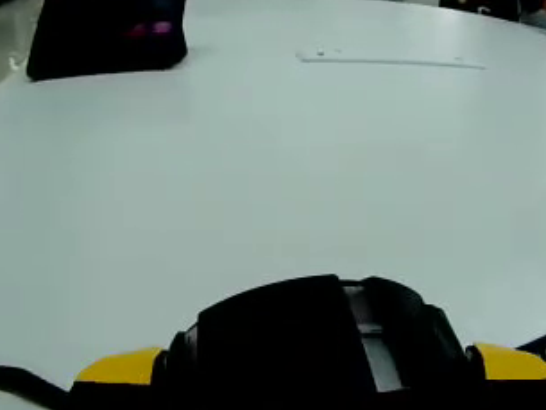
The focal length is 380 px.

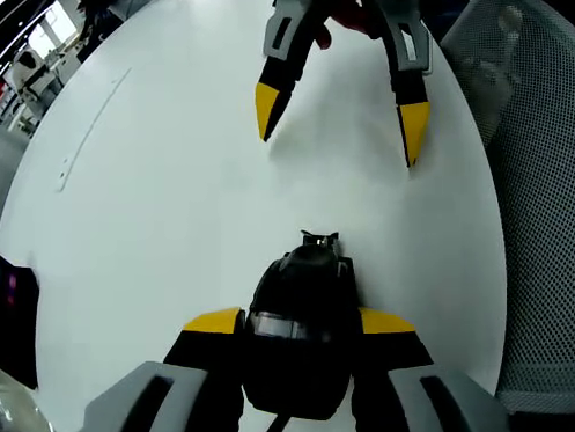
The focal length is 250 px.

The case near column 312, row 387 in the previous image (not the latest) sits 7 cm from the camera.
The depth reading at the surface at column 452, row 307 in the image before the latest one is 18 cm.
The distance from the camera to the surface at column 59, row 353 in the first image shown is 15 cm.
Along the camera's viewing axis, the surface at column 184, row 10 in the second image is 49 cm out.
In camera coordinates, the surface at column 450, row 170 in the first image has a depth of 28 cm.
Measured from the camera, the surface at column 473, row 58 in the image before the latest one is 57 cm away.
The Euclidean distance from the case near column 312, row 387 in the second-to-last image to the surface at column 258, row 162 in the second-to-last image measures 23 cm.
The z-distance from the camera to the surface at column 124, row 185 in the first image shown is 26 cm.
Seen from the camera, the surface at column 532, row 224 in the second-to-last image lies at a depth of 23 cm.
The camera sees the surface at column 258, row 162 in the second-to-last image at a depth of 29 cm.
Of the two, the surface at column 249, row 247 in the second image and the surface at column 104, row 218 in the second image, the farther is the surface at column 104, row 218 in the second image.
